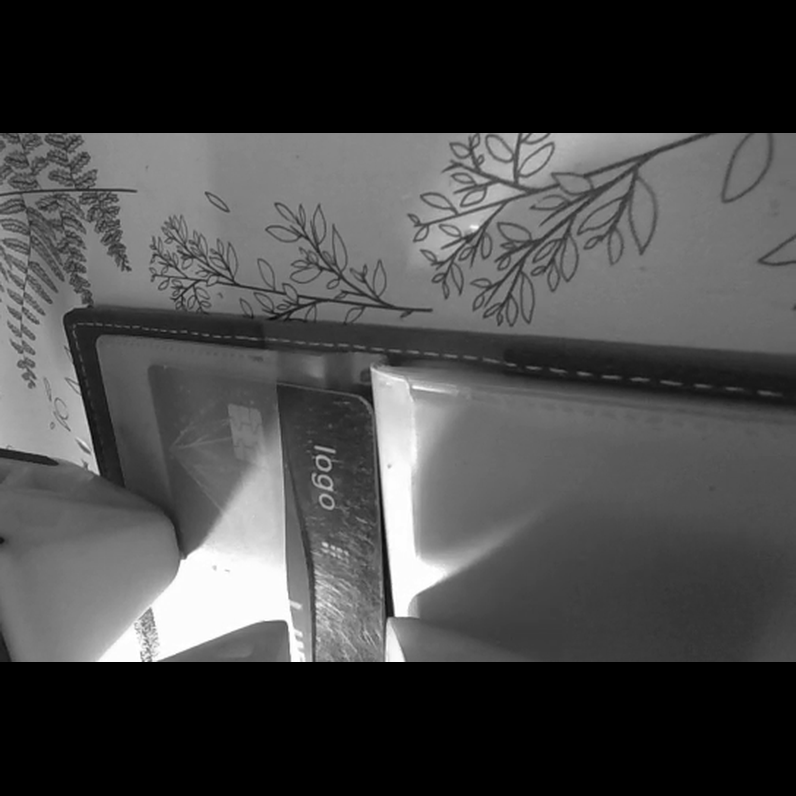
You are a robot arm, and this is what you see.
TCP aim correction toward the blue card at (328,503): 0.2 centimetres to the left; 1.8 centimetres up
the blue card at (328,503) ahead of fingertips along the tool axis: 1.5 centimetres
